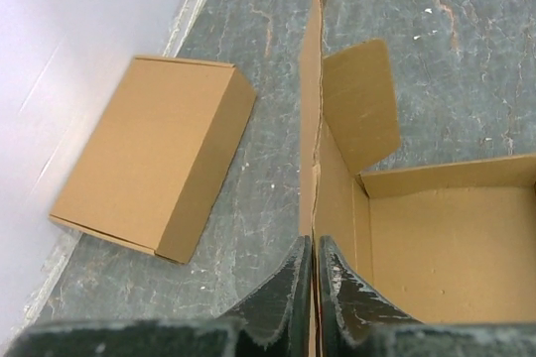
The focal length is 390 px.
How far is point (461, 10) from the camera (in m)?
0.516
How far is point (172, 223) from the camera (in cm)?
45.0
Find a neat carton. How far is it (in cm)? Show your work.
Pixel: (141, 189)
Endpoints: (117, 242), (193, 60)
Apparent span = √((193 - 117)² + (242 - 60)²) = 197 px
Physical span ≈ 26.0 cm
Depth = focal length · physical span / apparent span = 390 · 26.0 / 197 = 51.5 cm
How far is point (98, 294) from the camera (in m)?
0.510
